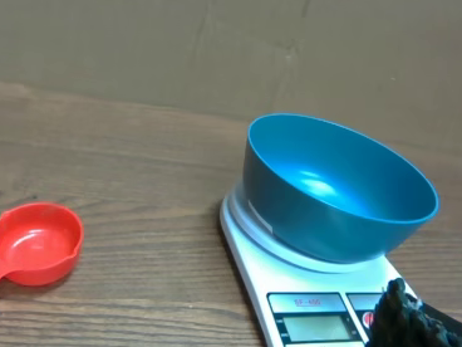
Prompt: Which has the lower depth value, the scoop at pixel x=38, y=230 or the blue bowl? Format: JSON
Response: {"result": "scoop"}

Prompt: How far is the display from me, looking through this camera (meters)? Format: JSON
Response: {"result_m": 0.296}

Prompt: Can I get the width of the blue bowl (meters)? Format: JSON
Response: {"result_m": 0.137}

